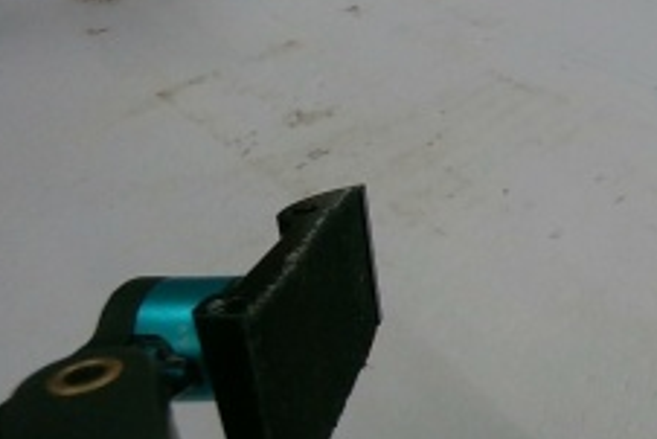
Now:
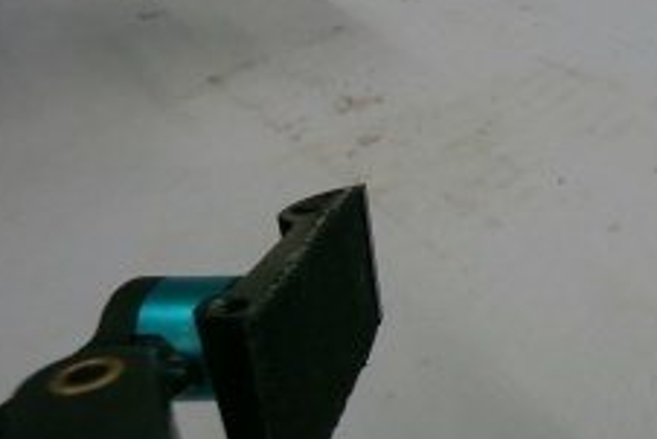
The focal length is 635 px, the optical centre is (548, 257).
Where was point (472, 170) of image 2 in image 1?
[419, 181]
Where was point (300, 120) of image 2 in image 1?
[250, 134]
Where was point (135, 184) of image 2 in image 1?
[80, 199]
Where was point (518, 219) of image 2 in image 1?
[464, 228]
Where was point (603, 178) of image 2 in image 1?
[547, 188]
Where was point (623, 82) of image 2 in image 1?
[569, 95]
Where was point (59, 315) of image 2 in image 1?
out of view
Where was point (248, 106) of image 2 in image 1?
[198, 120]
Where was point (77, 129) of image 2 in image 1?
[20, 144]
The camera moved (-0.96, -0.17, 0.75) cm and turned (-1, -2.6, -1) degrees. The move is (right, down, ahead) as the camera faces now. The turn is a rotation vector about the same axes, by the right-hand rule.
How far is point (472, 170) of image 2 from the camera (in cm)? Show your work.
In image 1: (419, 181)
Lens distortion: small
Without the rotation = (419, 181) rotated by (1, 2.6, 1) degrees = (450, 168)
Disparity in x = 450 - 472 = -22 px
Pixels from centre = 450 - 548 = -98 px
Depth = (focal length * move right - pixels from centre * move ahead) / disparity = (635 * (-0.96) - (-98) * 0.75) / (-22) = (-609.6 - (-73.5)) / (-22) = -536.1 / (-22) = 24.4 cm
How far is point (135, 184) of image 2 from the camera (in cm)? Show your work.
In image 1: (80, 199)
Lens distortion: small
Without the rotation = (80, 199) rotated by (1, 2.6, 1) degrees = (123, 182)
Disparity in x = 123 - 135 = -12 px
Pixels from centre = 123 - 548 = -425 px
Depth = (focal length * move right - pixels from centre * move ahead) / disparity = (635 * (-0.96) - (-425) * 0.75) / (-12) = (-609.6 - (-318.75)) / (-12) = -290.85 / (-12) = 24.2 cm
